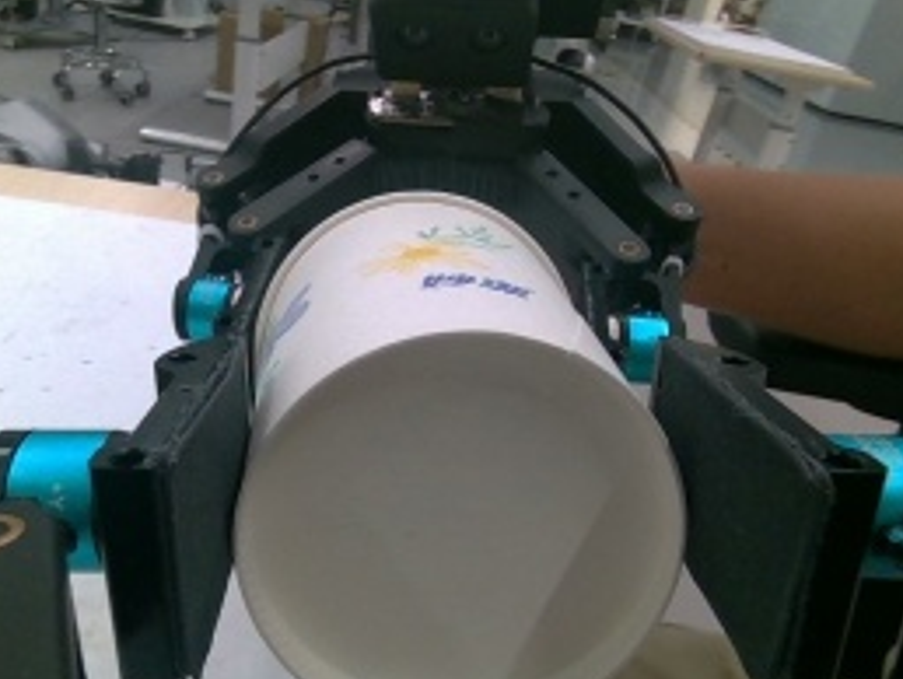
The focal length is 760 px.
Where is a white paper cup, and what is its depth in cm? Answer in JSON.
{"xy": [460, 516], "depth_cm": 8.8}
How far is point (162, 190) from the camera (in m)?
0.600
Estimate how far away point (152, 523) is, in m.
0.075
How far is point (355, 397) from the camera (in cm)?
8.4
